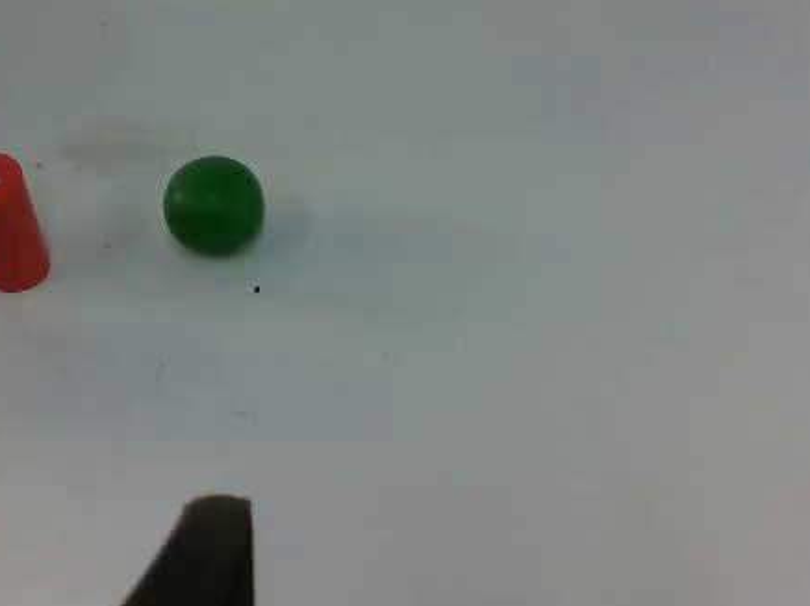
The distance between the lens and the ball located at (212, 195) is 48.6 centimeters.
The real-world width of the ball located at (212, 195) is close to 4.4 centimeters.
